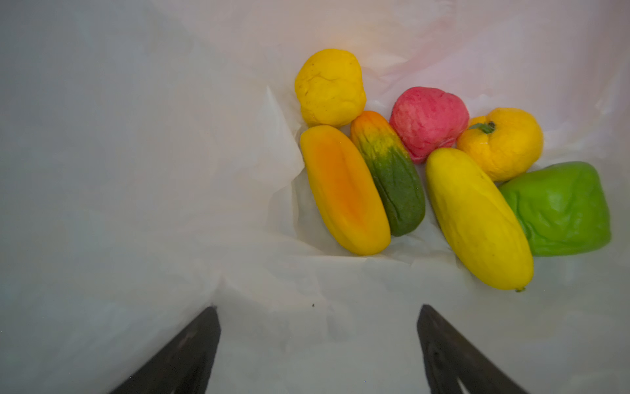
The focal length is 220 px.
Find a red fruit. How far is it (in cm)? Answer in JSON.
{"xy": [430, 118], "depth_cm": 20.3}
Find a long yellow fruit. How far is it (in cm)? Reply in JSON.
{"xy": [348, 201], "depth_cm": 19.0}
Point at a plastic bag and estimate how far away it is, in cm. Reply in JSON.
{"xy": [160, 216], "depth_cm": 21.6}
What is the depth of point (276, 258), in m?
0.205
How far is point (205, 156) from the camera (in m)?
0.243
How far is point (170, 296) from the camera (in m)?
0.190
